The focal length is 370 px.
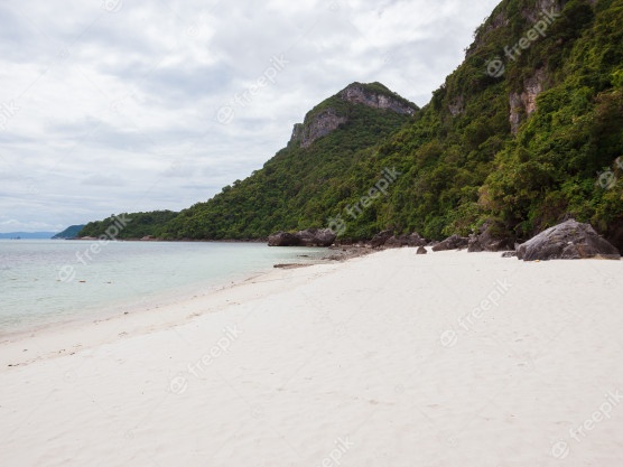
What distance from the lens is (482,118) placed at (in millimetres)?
59977

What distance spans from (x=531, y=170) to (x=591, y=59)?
14509 mm

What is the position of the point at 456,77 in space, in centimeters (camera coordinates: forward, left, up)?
(7404, -2838, 3054)

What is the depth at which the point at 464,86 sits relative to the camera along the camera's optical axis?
71.7 m

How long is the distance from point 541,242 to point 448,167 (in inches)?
1663

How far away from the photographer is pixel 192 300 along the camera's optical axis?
16655 millimetres

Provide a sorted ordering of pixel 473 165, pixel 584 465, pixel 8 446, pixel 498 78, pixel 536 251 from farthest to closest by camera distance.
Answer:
pixel 498 78 → pixel 473 165 → pixel 536 251 → pixel 8 446 → pixel 584 465

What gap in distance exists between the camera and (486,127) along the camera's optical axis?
191ft

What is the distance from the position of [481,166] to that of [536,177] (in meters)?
29.6

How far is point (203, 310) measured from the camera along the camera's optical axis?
1350cm

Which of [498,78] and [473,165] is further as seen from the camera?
[498,78]

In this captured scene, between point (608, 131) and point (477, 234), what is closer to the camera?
point (608, 131)

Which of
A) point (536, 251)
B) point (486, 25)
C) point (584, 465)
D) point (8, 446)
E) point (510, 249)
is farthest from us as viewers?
point (486, 25)

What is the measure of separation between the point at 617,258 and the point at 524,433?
17.4m

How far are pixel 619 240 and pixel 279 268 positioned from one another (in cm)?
2205

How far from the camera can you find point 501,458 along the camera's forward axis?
148 inches

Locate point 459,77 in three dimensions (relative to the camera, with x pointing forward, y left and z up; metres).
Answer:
(72.92, -28.60, 30.06)

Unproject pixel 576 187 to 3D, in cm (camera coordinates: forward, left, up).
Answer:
(2230, -1545, 268)

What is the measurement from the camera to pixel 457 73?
245 feet

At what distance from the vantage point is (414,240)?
2142 inches

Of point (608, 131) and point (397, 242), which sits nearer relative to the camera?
point (608, 131)

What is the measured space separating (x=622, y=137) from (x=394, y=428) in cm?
2519

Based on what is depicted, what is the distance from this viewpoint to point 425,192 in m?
60.9
